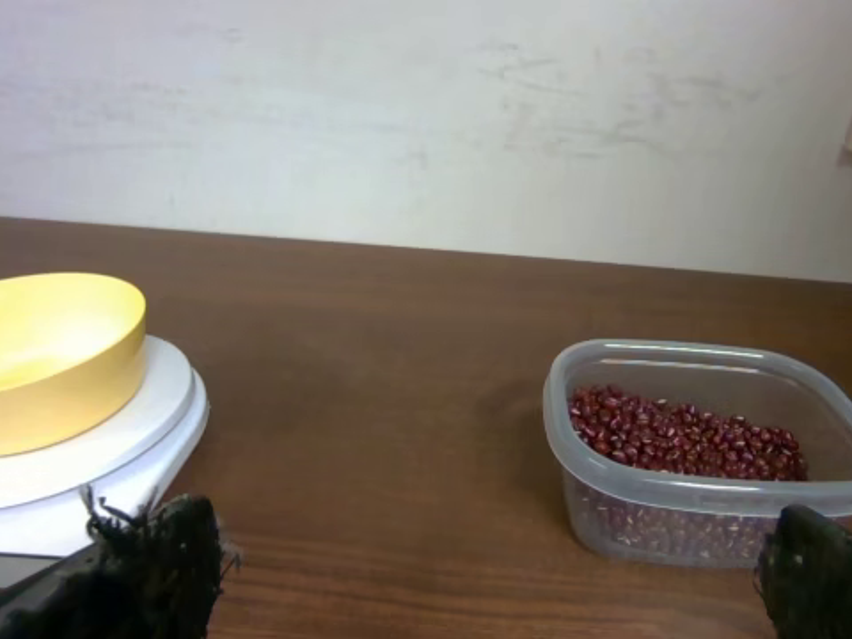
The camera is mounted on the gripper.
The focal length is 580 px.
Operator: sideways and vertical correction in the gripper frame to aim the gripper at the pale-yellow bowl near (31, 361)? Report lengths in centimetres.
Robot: left 27.0 and down 8.7
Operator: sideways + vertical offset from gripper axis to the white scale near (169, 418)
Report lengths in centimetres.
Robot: left 18.1 and down 10.8
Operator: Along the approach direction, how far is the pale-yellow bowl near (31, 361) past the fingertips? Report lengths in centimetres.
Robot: 21.4
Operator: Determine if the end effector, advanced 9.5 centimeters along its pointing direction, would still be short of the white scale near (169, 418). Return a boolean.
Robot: True
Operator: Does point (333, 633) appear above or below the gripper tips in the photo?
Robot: Below
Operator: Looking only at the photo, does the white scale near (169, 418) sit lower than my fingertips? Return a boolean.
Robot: False
